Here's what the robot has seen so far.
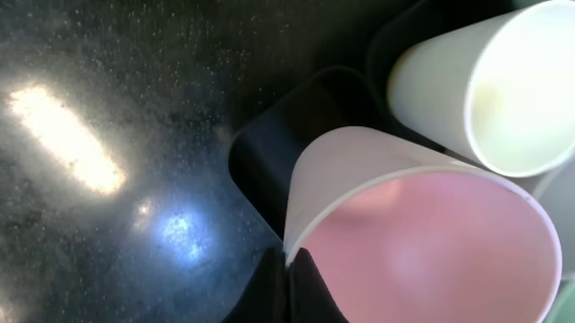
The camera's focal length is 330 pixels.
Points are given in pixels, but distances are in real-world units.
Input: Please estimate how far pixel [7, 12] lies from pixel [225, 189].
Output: 0.150 m
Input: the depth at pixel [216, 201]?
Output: 0.215 m
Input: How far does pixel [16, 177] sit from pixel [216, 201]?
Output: 0.115 m
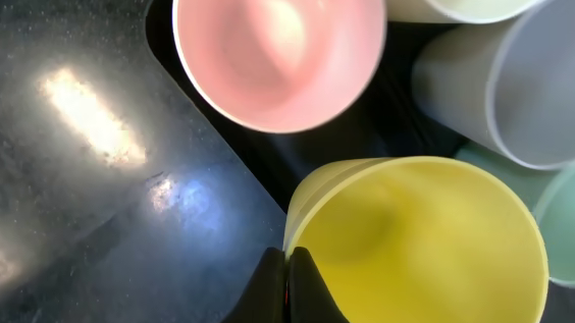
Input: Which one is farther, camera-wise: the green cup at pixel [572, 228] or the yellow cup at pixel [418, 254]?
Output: The green cup
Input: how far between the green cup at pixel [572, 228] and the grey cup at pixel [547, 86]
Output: 0.086 m
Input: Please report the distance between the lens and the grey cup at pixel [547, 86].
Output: 0.174 m
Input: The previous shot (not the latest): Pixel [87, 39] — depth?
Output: 0.173 m
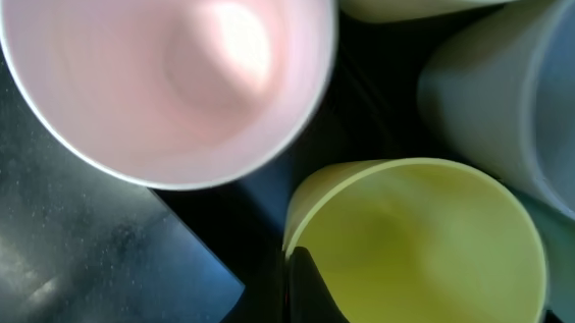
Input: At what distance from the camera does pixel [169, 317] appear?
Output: 0.183 m
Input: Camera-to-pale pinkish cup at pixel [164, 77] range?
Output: 0.137 m
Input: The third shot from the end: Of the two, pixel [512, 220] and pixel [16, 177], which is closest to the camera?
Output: Pixel [512, 220]
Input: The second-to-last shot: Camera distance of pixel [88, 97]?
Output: 0.191 m
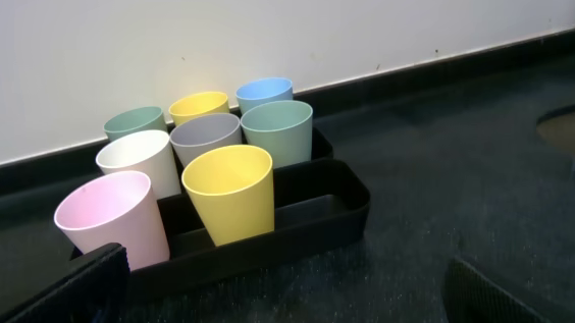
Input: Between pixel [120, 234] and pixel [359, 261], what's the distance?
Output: 0.195 m
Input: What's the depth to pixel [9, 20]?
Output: 0.381 m
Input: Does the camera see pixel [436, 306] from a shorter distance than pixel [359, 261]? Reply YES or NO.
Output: YES
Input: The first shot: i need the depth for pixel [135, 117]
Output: 0.189 m
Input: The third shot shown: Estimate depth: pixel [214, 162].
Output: 0.089 m
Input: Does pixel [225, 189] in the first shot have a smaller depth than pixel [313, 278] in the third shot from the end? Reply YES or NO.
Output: NO
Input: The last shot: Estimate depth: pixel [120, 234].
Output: 0.241 m
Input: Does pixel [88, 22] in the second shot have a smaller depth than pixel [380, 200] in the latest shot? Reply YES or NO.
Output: YES
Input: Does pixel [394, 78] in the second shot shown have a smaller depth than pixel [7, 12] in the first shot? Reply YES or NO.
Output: NO
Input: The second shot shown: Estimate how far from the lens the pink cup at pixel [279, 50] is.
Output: 0.195 m
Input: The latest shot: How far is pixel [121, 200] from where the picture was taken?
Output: 0.291 m
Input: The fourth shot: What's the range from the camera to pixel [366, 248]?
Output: 0.298 m
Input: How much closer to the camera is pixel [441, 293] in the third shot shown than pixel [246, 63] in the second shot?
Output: 0.055 m
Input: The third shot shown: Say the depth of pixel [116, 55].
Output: 0.105 m
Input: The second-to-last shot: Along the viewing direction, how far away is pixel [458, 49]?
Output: 0.137 m
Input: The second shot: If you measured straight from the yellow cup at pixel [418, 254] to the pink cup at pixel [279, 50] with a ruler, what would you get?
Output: 0.132 m
